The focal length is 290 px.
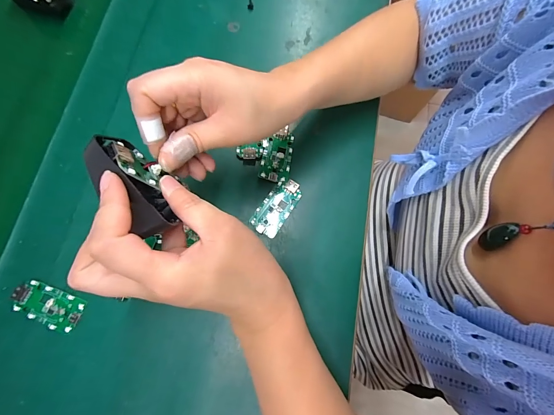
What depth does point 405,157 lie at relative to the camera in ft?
0.875

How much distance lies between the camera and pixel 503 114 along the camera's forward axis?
7.25 inches

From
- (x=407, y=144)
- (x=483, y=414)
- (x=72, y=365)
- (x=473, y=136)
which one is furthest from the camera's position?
(x=407, y=144)

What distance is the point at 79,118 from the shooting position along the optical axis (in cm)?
31.6

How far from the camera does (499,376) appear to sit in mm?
164

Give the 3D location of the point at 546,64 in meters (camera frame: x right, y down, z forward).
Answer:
(0.168, -0.089, 0.179)

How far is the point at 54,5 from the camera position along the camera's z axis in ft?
1.148

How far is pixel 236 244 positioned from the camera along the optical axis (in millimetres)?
171

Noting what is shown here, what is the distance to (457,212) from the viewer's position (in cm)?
22.5

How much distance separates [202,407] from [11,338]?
7.41 inches

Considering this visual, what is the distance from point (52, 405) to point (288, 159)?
1.035ft

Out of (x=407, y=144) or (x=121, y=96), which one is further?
(x=407, y=144)

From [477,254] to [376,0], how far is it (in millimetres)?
357

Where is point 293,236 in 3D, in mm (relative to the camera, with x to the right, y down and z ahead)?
(18, 30, 299)

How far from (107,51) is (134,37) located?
0.035 m

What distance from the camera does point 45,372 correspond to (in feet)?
0.852

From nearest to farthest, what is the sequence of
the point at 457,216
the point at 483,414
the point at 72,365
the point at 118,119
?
1. the point at 483,414
2. the point at 457,216
3. the point at 72,365
4. the point at 118,119

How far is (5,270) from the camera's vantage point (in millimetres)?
272

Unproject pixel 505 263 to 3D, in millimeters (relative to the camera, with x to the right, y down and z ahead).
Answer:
(146, 36, 184)

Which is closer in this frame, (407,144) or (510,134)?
(510,134)

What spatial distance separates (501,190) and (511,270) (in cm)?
5.7

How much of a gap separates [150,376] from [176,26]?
0.392 meters

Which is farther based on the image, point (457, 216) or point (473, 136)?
point (457, 216)
